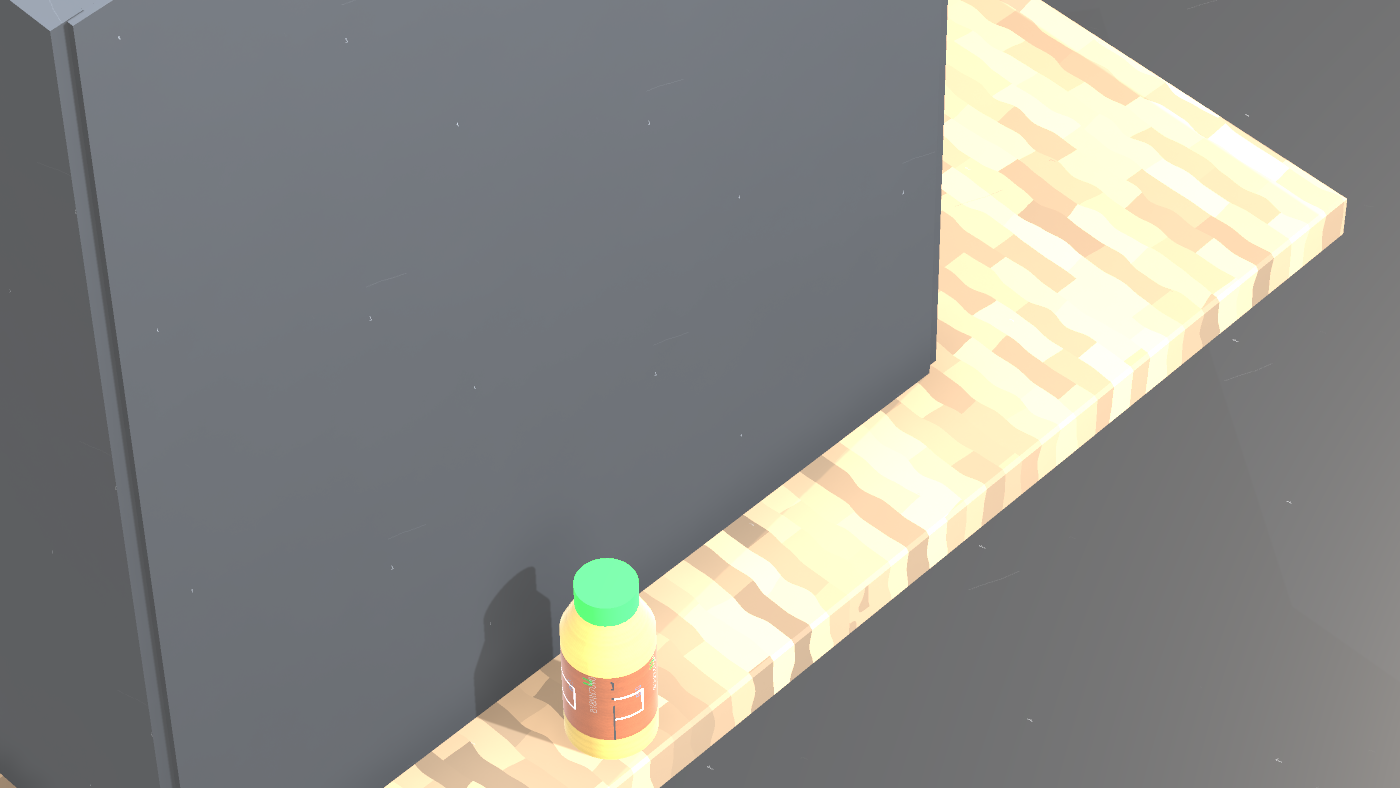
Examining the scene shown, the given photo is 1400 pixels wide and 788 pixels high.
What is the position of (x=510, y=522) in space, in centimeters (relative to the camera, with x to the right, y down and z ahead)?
(-8.7, 5.9, 238.0)

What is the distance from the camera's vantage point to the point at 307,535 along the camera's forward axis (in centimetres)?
226.1

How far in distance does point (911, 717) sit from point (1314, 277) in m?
0.49

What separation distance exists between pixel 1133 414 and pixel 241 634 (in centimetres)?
141.5

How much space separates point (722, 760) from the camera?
3.39 m

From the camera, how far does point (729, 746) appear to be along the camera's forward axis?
3398 mm

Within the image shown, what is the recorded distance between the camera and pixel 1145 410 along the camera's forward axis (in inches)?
141.31

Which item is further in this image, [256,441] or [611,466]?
[611,466]

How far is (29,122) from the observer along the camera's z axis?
2006mm

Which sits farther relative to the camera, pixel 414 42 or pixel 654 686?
pixel 654 686

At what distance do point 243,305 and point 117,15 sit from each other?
199mm

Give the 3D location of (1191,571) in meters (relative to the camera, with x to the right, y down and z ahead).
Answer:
(0.330, 0.119, 3.493)

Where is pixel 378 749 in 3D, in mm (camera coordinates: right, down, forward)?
(-149, 164, 2406)

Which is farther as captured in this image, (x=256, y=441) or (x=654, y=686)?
(x=654, y=686)

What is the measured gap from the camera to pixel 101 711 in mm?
2295

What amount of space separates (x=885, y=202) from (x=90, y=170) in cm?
56.4

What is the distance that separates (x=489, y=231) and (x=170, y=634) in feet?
0.72

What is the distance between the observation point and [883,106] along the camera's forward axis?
2.42m

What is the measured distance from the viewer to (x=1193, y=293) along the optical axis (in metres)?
2.63

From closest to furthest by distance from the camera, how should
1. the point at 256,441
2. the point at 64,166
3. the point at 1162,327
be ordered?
the point at 64,166, the point at 256,441, the point at 1162,327

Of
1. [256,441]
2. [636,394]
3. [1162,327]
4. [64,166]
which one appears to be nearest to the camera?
[64,166]

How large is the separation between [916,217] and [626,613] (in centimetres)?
26.3

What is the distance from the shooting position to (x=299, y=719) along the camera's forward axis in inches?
92.13
